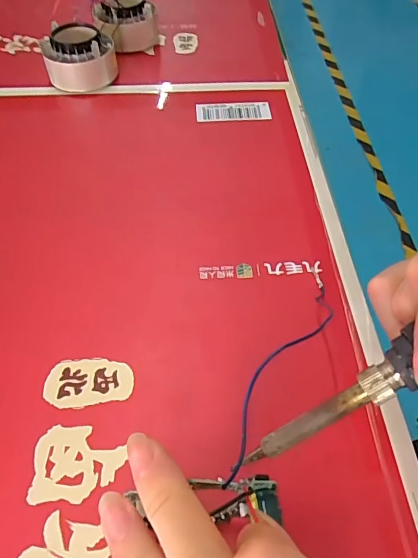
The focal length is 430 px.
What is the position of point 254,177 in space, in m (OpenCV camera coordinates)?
(0.037, -0.083, 0.355)

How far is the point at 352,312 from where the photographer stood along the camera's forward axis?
26.5cm

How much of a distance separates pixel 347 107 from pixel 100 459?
6.303ft

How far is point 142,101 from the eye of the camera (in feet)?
1.345

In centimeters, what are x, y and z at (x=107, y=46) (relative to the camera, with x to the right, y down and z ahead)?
(-9.7, -22.3, 41.4)

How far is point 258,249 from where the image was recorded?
295 mm

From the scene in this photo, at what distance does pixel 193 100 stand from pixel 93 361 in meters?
0.267

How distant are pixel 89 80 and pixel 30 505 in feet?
1.157

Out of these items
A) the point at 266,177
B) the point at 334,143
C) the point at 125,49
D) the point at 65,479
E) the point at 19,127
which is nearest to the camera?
the point at 65,479

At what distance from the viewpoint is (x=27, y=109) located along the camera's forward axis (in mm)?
401

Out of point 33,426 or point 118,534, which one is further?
point 33,426

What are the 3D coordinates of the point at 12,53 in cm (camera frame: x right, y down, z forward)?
(-20.8, -23.8, 45.4)

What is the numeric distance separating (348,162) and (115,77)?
142.5cm

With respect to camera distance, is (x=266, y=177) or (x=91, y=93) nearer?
(x=266, y=177)

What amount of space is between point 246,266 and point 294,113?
0.182 metres

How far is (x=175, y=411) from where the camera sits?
0.230 meters

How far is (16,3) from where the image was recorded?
51.4cm

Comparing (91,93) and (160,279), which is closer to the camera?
(160,279)

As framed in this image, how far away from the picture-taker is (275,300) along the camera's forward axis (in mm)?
273

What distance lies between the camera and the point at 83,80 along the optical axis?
0.397 m

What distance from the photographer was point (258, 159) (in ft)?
1.209

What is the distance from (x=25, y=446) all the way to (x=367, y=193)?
1.650 meters

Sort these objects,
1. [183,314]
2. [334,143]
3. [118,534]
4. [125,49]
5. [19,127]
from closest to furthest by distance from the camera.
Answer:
[118,534] → [183,314] → [19,127] → [125,49] → [334,143]
